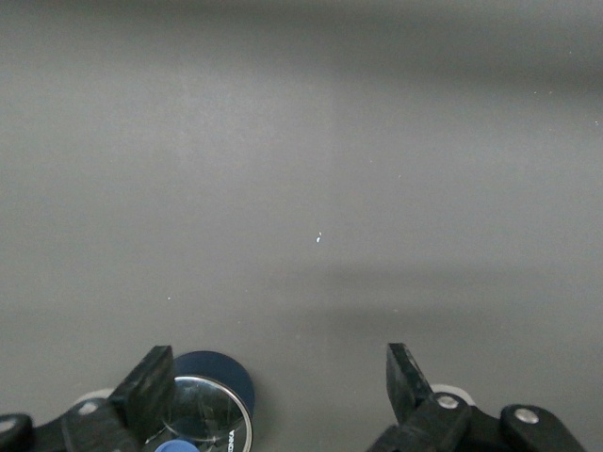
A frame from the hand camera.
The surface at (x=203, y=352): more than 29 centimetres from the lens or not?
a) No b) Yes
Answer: b
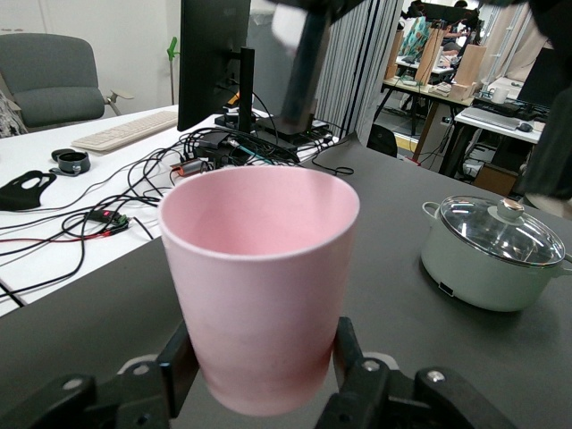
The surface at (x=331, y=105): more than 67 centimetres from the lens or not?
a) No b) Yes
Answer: b
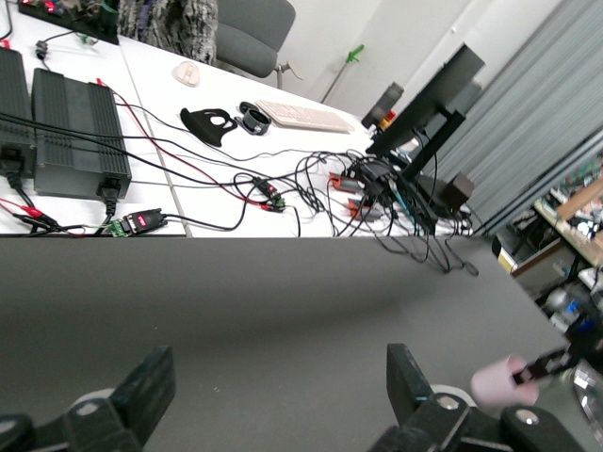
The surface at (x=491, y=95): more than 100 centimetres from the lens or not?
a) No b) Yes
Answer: b
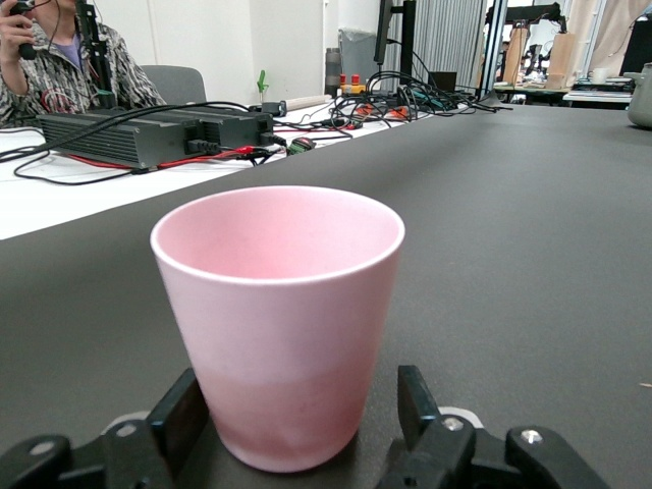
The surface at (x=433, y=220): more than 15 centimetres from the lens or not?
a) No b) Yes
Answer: b
